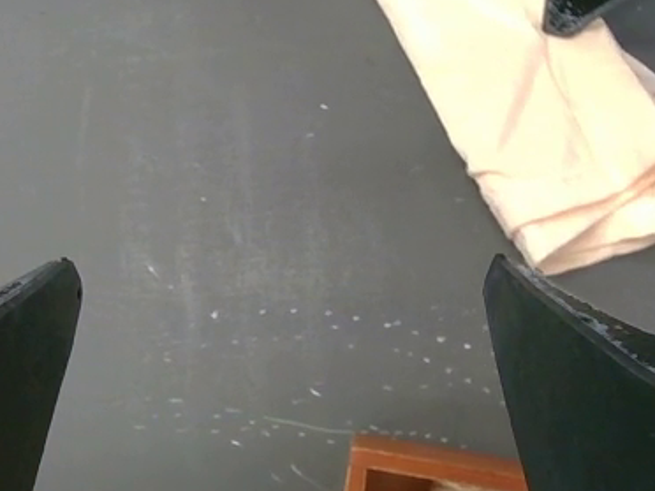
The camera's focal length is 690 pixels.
Judging by depth only, is the point at 430,157 nearer to the viewer than the point at 25,373? True or false? -> false
Judging by depth only, is the point at 29,409 nearer to the viewer than the point at 405,303? True or false? -> true
Judging from the image, how far is the point at 71,252 from the point at 275,300? -> about 10.1 cm
what is distance of the point at 340,435 to the camera -> about 30.8 cm
